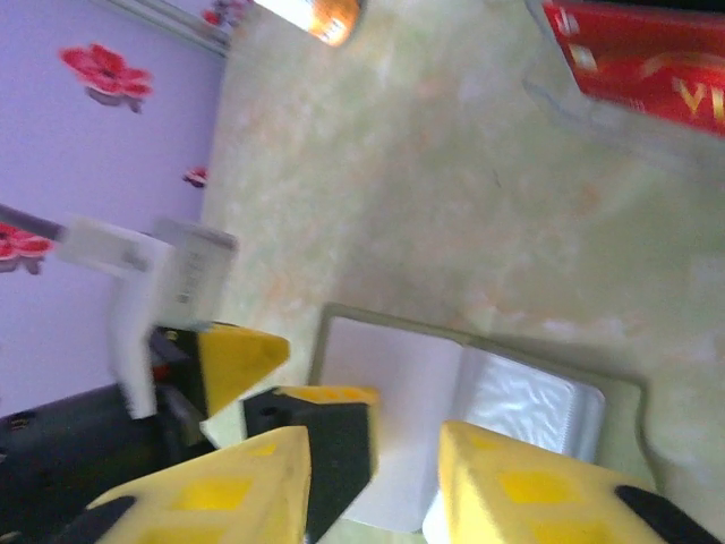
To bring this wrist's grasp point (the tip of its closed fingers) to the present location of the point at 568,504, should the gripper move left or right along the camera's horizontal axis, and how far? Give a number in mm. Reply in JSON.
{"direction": "right", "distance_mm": 26}

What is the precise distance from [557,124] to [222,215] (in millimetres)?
443

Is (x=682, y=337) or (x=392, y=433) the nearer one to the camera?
(x=682, y=337)

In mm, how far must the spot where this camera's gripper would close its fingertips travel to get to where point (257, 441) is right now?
25

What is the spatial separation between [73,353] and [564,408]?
640 millimetres

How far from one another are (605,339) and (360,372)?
114 mm

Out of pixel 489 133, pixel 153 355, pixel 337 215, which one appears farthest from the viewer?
pixel 337 215

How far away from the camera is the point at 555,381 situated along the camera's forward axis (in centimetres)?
18.2

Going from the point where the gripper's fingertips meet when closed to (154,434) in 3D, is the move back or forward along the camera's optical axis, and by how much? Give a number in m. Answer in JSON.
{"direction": "forward", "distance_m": 0.078}

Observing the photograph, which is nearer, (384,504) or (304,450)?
(304,450)

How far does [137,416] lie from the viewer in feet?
0.554

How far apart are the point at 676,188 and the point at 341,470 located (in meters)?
0.170

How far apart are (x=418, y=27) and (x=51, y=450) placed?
318mm

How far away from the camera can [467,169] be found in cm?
25.1

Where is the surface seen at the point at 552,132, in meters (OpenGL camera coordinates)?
(0.090, 0.068, -0.212)

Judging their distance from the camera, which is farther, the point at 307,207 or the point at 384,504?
the point at 307,207

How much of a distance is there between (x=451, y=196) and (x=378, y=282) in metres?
0.076

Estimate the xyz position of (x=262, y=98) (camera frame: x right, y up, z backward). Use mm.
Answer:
(-123, 208, -522)

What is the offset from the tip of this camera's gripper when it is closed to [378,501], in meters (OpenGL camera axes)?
(0.005, -0.077, -0.125)

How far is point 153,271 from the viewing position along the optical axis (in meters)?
0.163

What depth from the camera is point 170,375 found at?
196 mm

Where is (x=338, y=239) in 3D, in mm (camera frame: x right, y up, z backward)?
(-21, 25, -342)

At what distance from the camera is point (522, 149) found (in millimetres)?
224

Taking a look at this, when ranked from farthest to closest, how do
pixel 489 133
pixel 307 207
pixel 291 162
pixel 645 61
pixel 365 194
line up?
pixel 291 162, pixel 307 207, pixel 365 194, pixel 489 133, pixel 645 61

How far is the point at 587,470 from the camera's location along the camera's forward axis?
68 mm

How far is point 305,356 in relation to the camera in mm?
350

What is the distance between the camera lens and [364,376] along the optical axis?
0.227 meters
